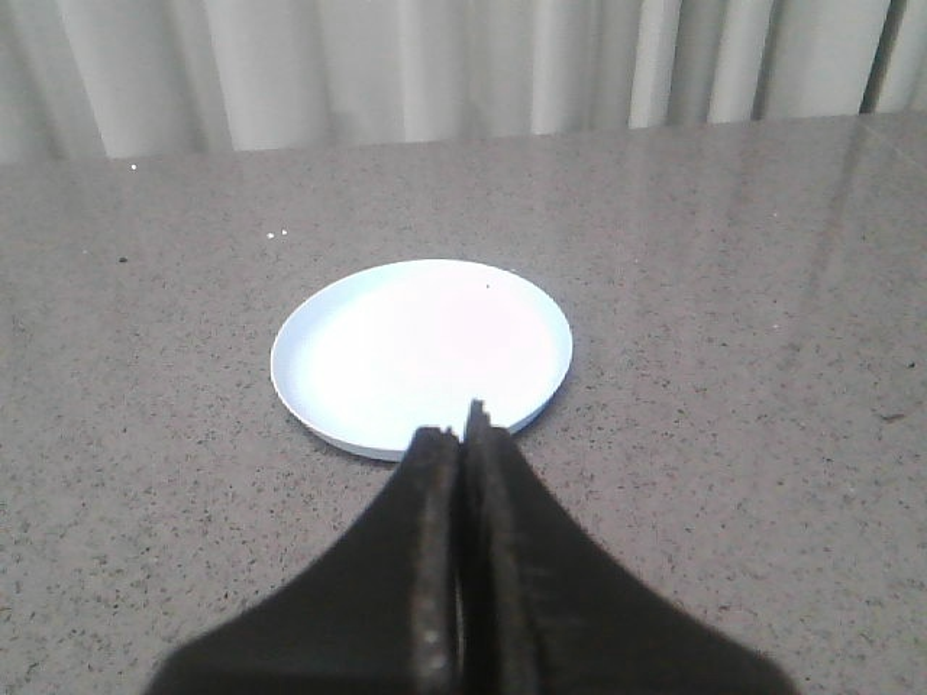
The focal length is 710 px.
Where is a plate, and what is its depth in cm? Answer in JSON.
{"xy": [387, 354], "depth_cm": 46.1}
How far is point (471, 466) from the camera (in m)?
0.112
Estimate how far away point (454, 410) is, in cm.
41.5
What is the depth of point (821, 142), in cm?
69.5
